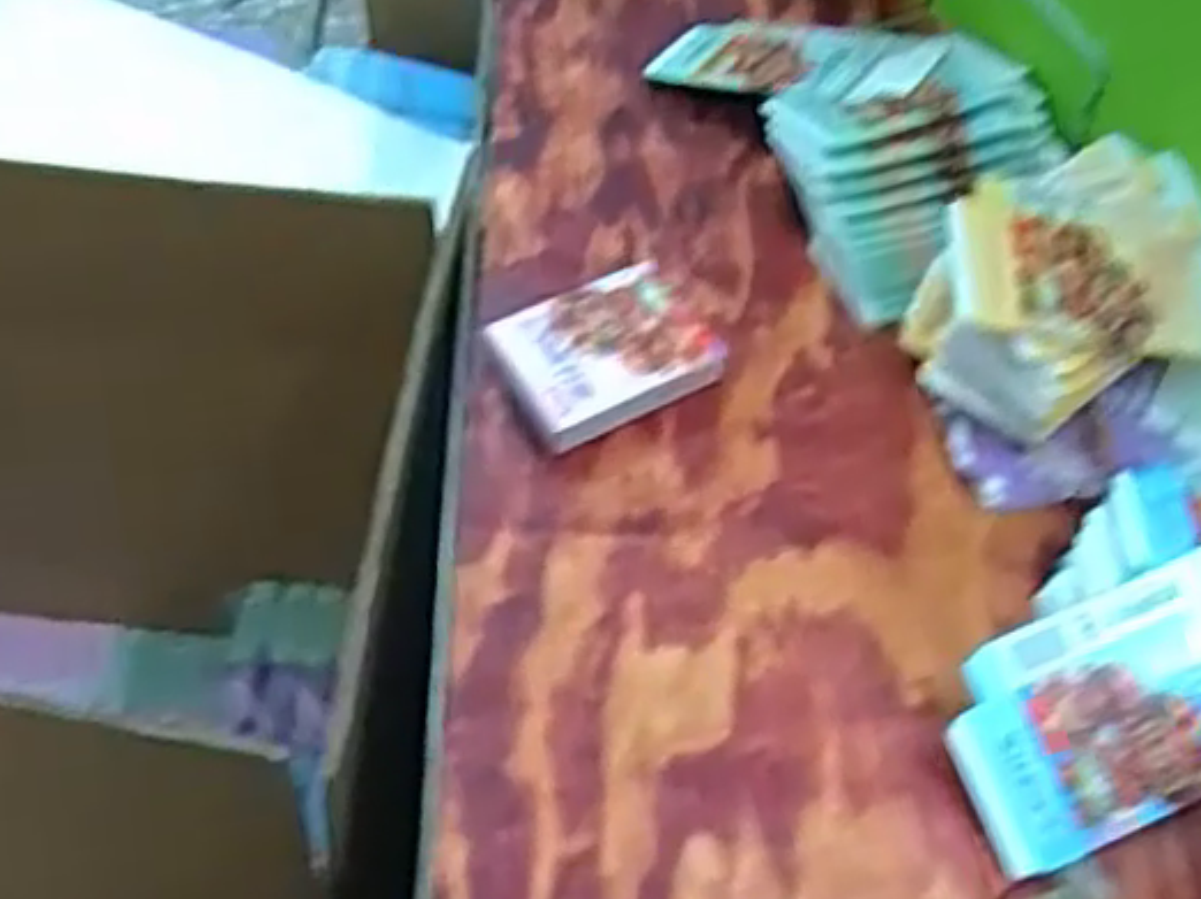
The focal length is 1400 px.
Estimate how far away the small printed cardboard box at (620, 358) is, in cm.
64.7
